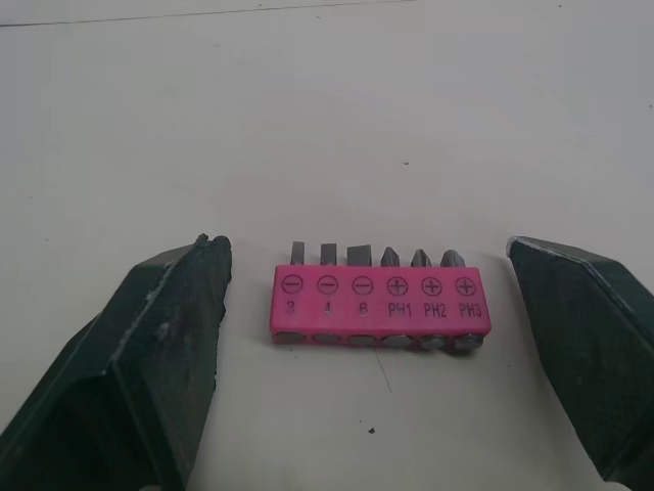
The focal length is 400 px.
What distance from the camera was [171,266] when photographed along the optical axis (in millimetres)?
69

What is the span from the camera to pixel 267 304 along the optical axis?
0.098m

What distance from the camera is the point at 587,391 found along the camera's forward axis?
2.68 inches

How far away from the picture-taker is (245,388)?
8.7 cm

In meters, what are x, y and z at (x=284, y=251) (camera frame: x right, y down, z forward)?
(-0.012, 0.002, 0.109)

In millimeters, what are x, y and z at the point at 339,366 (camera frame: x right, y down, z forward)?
(3, 28, 90)

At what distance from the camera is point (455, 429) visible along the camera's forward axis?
0.273ft

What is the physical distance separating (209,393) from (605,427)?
0.072 metres

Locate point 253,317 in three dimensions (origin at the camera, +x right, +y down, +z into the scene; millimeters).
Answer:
(-18, 18, 96)

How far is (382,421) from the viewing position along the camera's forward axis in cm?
8.4

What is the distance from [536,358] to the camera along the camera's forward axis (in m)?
0.093

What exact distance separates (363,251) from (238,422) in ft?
0.165

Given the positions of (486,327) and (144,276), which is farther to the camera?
(486,327)

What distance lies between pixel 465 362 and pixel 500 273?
0.093ft

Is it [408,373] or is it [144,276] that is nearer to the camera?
[144,276]

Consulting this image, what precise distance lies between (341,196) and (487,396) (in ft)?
0.219

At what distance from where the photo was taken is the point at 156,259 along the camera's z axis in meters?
0.074

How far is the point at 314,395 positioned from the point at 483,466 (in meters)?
0.037

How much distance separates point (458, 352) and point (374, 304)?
0.024 metres

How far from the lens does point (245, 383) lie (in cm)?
8.7

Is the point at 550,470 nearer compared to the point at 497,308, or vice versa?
the point at 550,470
